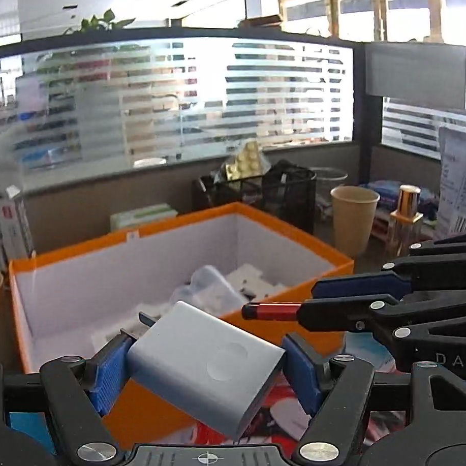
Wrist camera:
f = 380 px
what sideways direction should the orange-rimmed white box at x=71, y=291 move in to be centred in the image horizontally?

right

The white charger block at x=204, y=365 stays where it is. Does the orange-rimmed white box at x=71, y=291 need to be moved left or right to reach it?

right

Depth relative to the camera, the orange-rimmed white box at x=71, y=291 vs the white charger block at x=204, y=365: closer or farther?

farther

